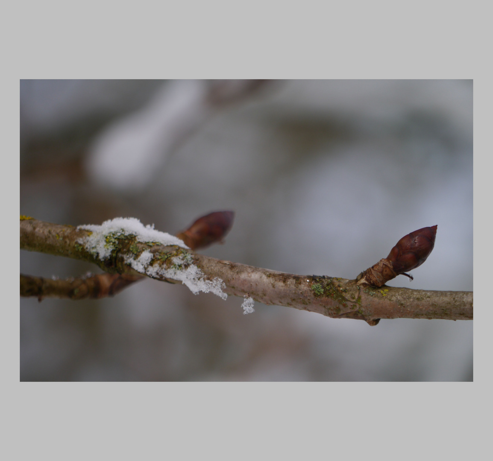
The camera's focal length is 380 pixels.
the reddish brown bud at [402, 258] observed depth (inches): 3.6
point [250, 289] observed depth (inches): 3.9
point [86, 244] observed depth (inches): 4.6
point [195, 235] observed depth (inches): 5.2
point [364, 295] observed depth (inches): 3.6
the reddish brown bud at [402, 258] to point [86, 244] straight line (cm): 9.0
